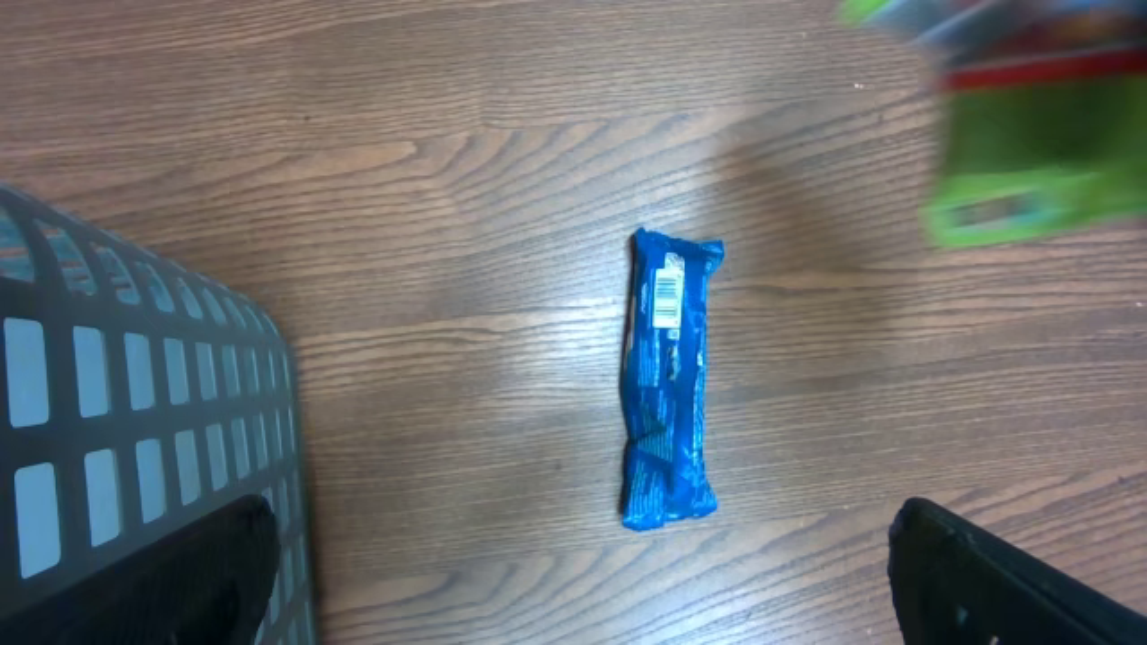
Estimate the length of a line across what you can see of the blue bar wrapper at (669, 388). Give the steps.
Physical span ≈ 18.1 cm
Opposite edges: (666, 521), (674, 238)
Span in the image = √((674 - 666)² + (521 - 238)²) = 283 px
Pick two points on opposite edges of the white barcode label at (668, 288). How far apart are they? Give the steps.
Physical span ≈ 3.7 cm
Opposite edges: (665, 326), (670, 267)
Span in the image = √((670 - 665)² + (326 - 267)²) = 59 px
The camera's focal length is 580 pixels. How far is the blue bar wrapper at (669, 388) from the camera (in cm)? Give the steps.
Depth = focal length × physical span / span in the image = 580 × 18.1 / 283 = 37.1 cm
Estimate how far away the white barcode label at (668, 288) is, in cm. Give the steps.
Depth = focal length × physical span / span in the image = 580 × 3.7 / 59 = 36.4 cm
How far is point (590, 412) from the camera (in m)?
0.388
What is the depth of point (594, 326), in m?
0.392
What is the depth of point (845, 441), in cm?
39.6
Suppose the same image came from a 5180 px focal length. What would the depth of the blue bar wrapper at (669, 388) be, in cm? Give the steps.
Depth = focal length × physical span / span in the image = 5180 × 18.1 / 283 = 331.3 cm
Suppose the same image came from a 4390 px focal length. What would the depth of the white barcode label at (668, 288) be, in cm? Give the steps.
Depth = focal length × physical span / span in the image = 4390 × 3.7 / 59 = 275.3 cm
